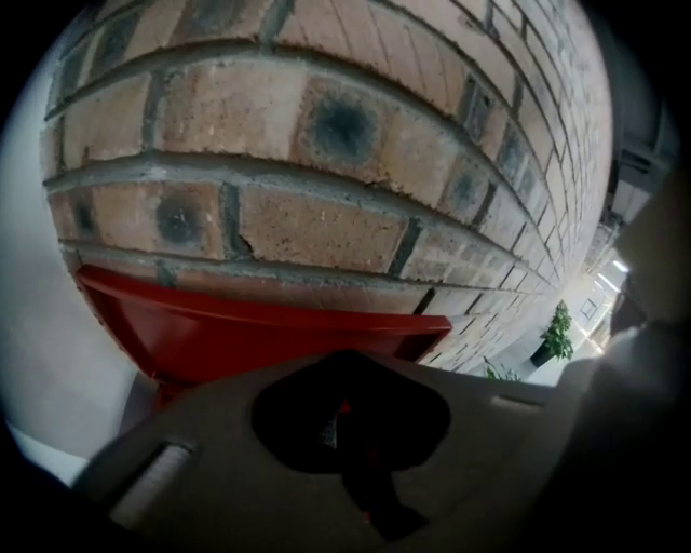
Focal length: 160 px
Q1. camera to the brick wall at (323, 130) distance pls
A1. 2.5 in

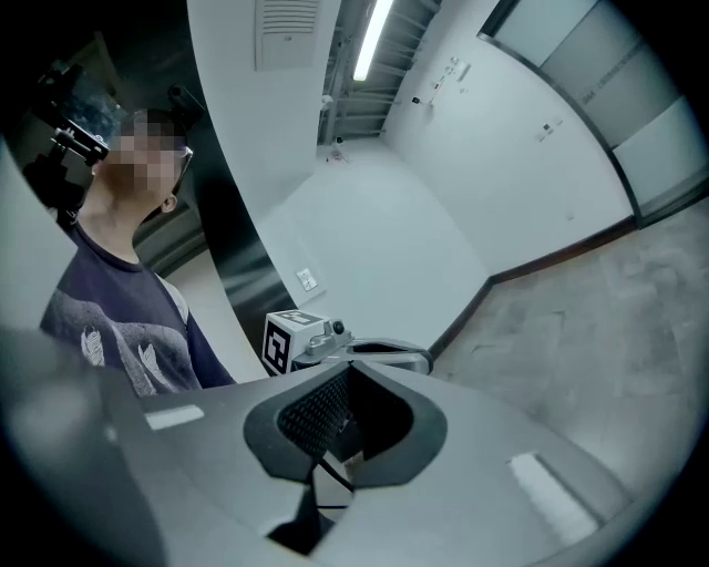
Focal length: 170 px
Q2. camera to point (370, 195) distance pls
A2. 80.9 in

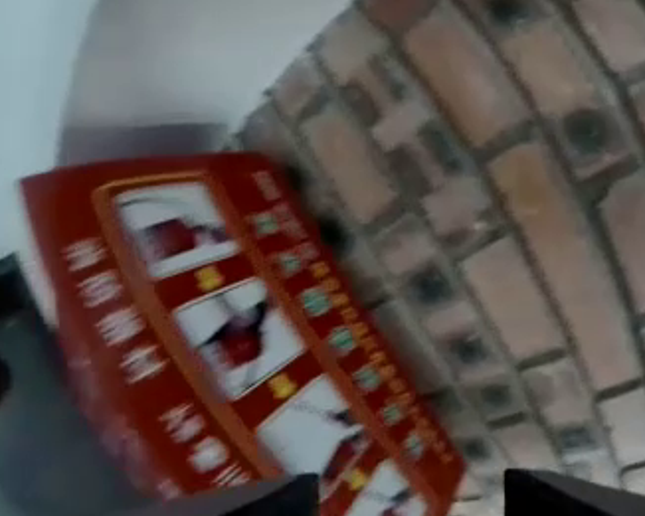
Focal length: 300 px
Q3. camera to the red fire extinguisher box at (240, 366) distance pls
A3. 6.6 in

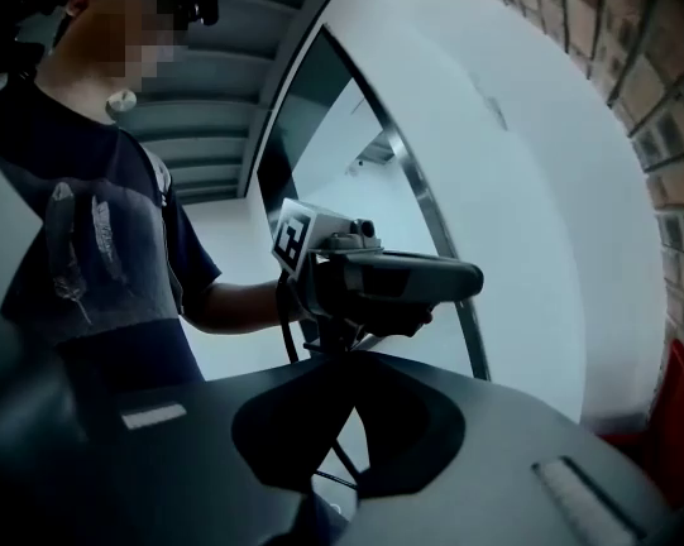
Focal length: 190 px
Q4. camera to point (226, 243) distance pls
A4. 96.5 in

